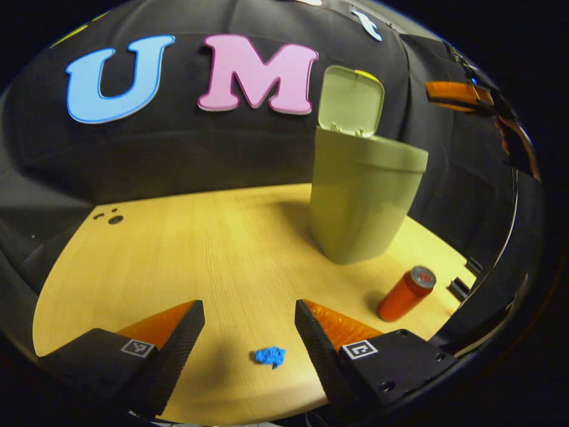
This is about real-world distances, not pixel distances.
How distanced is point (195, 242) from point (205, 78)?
484mm

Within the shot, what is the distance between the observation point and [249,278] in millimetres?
335

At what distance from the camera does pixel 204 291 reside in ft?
0.945

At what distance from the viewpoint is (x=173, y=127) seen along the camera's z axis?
1.371ft

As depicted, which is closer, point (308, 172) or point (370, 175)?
point (370, 175)

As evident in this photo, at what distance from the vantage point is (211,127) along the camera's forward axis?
1.539 feet

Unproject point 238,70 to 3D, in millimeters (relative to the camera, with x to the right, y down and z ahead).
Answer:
(-98, -443, 386)

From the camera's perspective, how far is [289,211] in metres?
0.580

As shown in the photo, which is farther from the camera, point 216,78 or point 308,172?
point 308,172

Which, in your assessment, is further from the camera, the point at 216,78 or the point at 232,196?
the point at 232,196

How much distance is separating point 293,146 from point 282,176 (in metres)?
0.131

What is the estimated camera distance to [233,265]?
1.170 ft

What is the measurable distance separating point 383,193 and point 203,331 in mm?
389

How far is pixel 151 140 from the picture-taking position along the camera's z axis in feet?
1.350

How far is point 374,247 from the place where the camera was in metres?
0.404

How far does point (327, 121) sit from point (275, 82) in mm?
224

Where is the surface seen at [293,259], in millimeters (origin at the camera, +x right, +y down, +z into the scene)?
(20, 109, 397)
